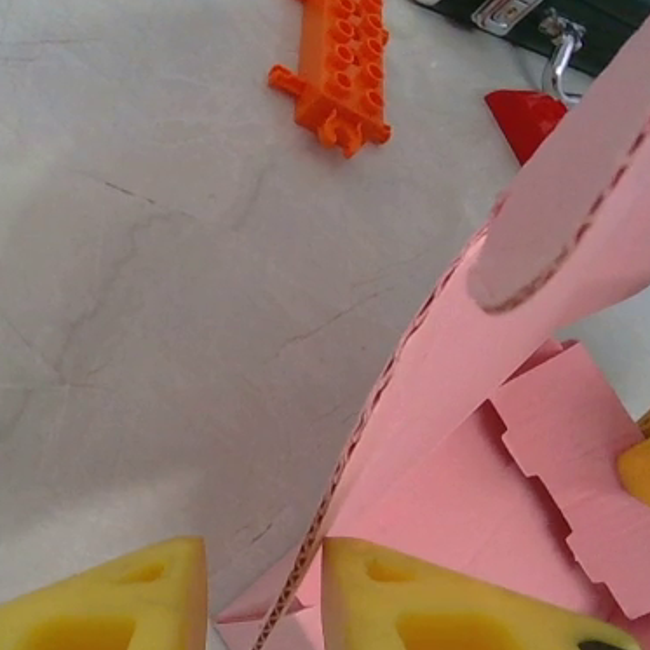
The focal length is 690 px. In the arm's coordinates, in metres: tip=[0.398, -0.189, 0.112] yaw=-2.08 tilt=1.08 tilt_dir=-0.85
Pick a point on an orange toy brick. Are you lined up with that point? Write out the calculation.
Orange toy brick: at (335, 89)
Spot straight below the gripper: (62, 636)
Gap right in the image: about 0.072 m
Gap up in the image: about 0.195 m
Image right, in the arm's axes = (cos(yaw), sin(yaw)) = (cos(-2.08), sin(-2.08)) = (-0.487, -0.873)
Image up, in the arm's axes = (-sin(yaw), cos(yaw)) = (0.873, -0.487)
Move = gap right * image right + gap up * image up = 0.072 * (-0.487, -0.873) + 0.195 * (0.873, -0.487) = (0.135, -0.158) m
Target = tip + move = (0.398, -0.189) + (0.135, -0.158) = (0.533, -0.347) m
Distance to move = sqrt(0.135^2 + (-0.158)^2) = 0.208 m
Lined up (within 0.02 m)? 0.208 >= 0.02, so no
